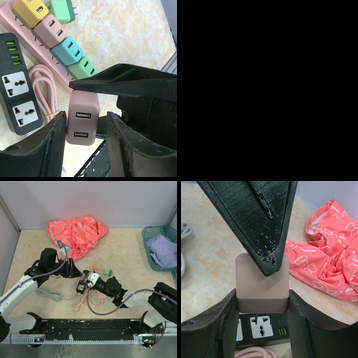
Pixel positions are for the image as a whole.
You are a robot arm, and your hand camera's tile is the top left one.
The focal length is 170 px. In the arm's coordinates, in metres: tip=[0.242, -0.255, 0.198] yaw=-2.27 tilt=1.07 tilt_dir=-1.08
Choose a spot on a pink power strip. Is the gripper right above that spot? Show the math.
Pink power strip: at (31, 46)
Where the gripper would land: (86, 115)
Gap right in the image ≈ -0.005 m
Gap up in the image ≈ 0.109 m
Image right, in the arm's axes = (cos(yaw), sin(yaw)) = (cos(-2.27), sin(-2.27)) = (-0.644, -0.765)
Image up, in the arm's axes = (-sin(yaw), cos(yaw)) = (0.765, -0.644)
Move = gap right × image right + gap up × image up = -0.005 × (-0.644, -0.765) + 0.109 × (0.765, -0.644) = (0.087, -0.066) m
Target = tip + move = (0.242, -0.255) + (0.087, -0.066) = (0.329, -0.321) m
Distance to move = √(0.087² + (-0.066)²) = 0.109 m
Lined up (within 0.02 m)? 0.109 ≥ 0.02, so no
